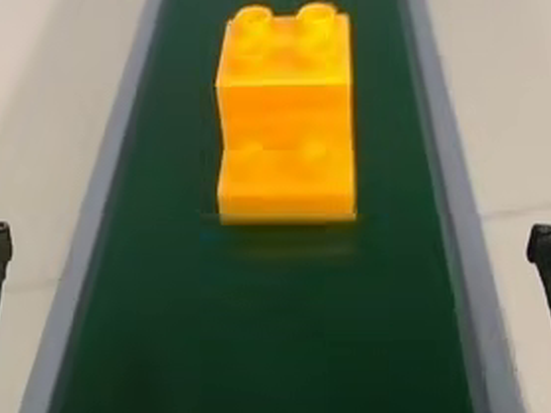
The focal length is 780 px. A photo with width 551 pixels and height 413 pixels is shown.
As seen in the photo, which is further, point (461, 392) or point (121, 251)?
point (121, 251)

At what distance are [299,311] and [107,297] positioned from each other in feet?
0.133

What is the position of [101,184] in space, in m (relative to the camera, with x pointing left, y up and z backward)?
(0.043, 0.005, -0.193)

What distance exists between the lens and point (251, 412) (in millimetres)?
143

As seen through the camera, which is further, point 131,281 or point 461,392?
point 131,281

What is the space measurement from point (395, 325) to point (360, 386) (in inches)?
0.64

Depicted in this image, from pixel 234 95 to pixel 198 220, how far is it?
31mm

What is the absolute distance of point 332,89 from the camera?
0.169m

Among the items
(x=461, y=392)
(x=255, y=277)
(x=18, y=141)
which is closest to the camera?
(x=461, y=392)

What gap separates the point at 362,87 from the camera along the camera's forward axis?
8.55 inches

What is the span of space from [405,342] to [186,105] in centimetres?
9.7

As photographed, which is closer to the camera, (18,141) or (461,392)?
(461,392)

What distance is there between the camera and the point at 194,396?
0.146 metres

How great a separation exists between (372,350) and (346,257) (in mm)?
25

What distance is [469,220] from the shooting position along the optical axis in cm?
17.9

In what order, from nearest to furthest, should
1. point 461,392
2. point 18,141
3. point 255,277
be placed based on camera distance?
point 461,392 < point 255,277 < point 18,141

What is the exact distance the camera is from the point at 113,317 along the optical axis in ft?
0.528

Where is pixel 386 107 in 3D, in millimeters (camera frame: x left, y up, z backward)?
(-29, 26, -210)

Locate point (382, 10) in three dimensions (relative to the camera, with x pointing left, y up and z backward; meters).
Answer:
(-0.033, 0.061, -0.248)

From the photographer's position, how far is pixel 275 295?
0.163m

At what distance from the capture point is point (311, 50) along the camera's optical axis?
177mm

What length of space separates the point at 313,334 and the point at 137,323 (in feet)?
0.117

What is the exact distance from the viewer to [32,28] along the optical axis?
16.22 inches
